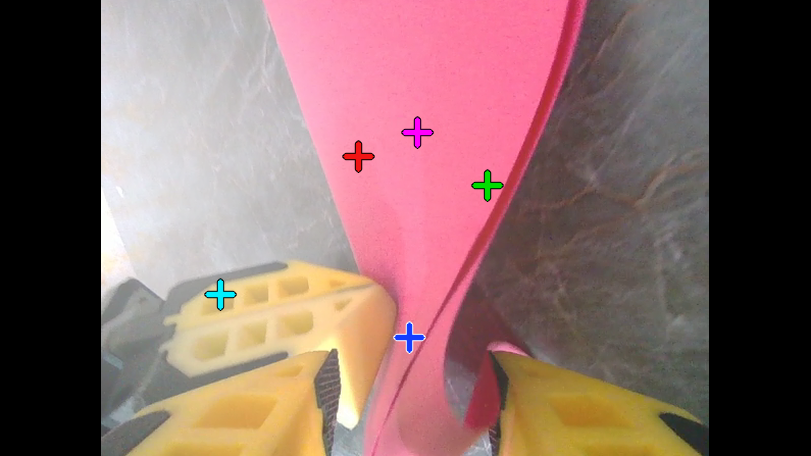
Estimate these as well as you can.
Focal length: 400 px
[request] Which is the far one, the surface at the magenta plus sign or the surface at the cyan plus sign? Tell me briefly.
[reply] The surface at the cyan plus sign, it's more distant.
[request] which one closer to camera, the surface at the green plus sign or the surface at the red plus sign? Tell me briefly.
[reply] the surface at the green plus sign
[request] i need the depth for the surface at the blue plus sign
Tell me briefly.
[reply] Approximately 12.7 cm.
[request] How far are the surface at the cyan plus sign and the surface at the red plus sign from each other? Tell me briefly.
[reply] About 6.4 cm, straight-line.
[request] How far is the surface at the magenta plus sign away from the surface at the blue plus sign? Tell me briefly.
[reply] Around 6.5 cm, point to point.
